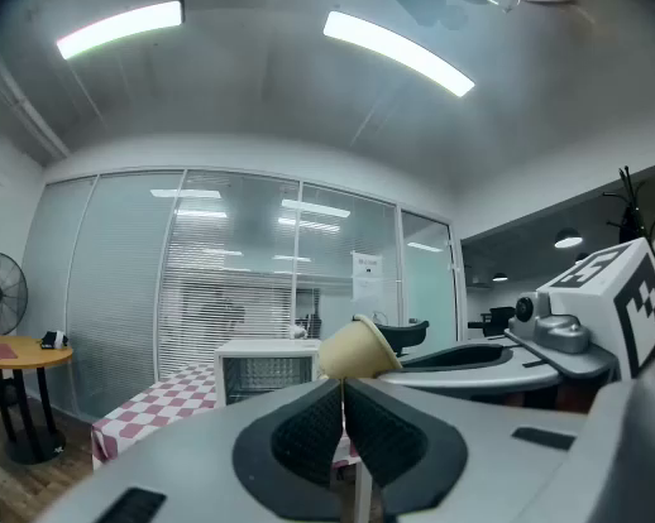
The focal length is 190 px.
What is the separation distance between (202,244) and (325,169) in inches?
52.78

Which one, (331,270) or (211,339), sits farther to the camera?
(331,270)

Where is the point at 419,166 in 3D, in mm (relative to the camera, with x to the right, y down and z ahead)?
(1209, -1306, 2295)

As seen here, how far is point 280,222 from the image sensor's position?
1.615 m

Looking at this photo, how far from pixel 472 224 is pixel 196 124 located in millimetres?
3368

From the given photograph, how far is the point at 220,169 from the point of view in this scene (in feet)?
5.106

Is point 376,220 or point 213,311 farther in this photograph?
point 376,220

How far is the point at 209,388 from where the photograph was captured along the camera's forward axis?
2.505ft

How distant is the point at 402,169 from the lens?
2.183m

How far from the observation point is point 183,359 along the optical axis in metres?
1.147

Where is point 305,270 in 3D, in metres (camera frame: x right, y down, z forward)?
(-0.184, 0.077, 1.573)

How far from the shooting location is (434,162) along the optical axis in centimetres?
240.6

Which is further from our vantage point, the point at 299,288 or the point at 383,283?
the point at 383,283

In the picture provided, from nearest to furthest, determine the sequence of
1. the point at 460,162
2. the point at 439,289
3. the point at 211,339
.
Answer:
1. the point at 211,339
2. the point at 439,289
3. the point at 460,162

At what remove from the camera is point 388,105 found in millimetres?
1791

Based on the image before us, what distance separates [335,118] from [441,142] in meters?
1.464

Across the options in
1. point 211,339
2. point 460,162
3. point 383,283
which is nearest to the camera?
point 211,339

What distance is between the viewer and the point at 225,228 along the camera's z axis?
1480 millimetres

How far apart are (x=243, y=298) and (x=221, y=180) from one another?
1.082m

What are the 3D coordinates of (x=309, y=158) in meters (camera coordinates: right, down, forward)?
(-0.192, -1.059, 1.853)

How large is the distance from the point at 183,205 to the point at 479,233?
3096mm

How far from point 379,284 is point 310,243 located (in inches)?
29.59

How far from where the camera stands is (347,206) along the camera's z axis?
1.845 m
